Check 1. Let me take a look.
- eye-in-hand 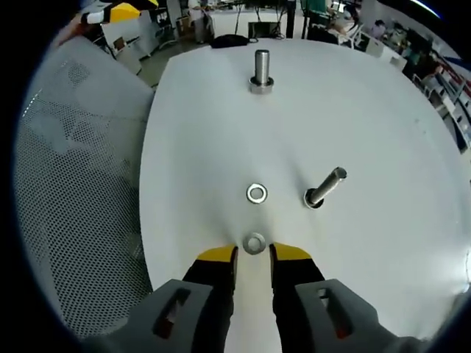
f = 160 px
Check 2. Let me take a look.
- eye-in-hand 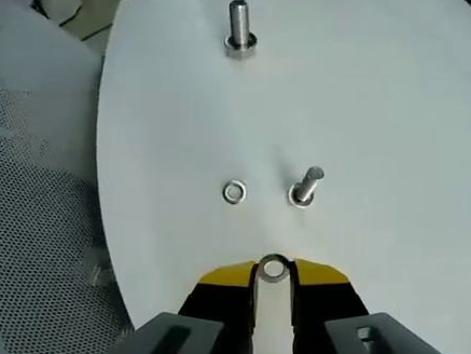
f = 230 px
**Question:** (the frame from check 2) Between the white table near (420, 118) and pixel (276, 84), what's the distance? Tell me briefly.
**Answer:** Best guess: 6.7 in.

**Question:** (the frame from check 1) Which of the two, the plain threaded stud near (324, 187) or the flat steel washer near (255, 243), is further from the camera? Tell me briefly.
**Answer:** The flat steel washer is the more distant one.

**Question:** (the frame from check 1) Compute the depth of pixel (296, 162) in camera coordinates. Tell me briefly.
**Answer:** 6.2 in or so.

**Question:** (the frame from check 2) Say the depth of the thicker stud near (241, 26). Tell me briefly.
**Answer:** Estimated at 7.7 in.

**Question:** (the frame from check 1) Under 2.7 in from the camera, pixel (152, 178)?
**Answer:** no

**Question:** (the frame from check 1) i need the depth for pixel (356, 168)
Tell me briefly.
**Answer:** Pixel (356, 168) sits about 6.0 in away.

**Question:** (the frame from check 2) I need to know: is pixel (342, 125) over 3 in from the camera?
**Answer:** yes

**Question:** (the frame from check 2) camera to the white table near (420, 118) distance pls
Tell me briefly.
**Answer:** Looks like 7.5 in.

